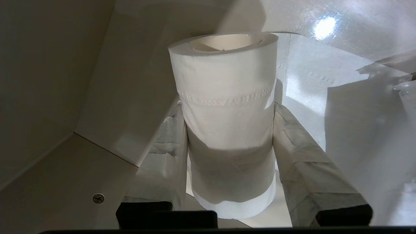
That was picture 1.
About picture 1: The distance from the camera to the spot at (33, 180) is 137 millimetres.
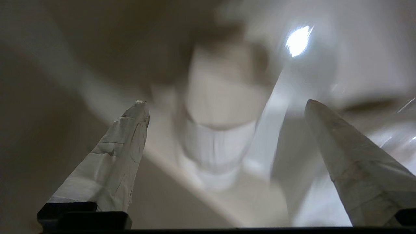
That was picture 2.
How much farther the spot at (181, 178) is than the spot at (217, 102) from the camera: 51 millimetres.
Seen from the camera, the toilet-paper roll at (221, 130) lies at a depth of 214 millimetres.
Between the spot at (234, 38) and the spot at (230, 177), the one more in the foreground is the spot at (234, 38).
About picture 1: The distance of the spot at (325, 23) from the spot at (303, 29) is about 11 millimetres.
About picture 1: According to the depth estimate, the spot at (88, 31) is 118 millimetres from the camera.
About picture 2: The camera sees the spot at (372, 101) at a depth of 180 millimetres.
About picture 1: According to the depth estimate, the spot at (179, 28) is 128 millimetres from the camera.
